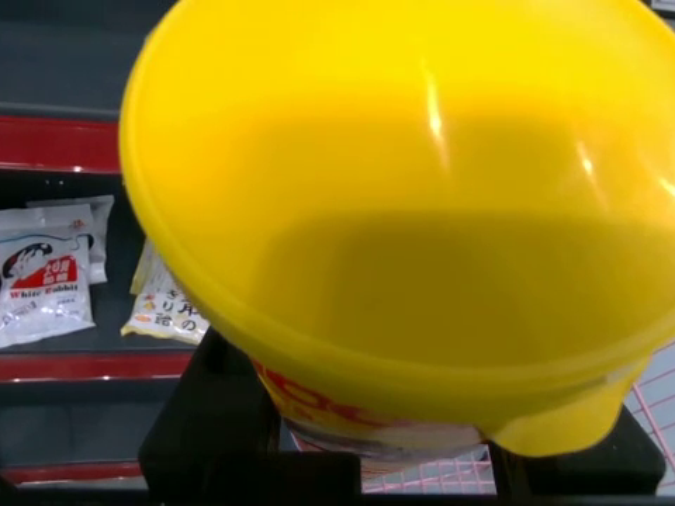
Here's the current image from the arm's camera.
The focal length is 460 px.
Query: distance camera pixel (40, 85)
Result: ~37.2 centimetres
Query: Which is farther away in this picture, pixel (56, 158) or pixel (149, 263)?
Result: pixel (149, 263)
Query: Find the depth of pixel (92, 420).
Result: ~97.6 centimetres
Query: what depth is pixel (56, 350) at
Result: ~66.3 centimetres
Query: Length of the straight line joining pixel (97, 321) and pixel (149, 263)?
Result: ~11.4 centimetres
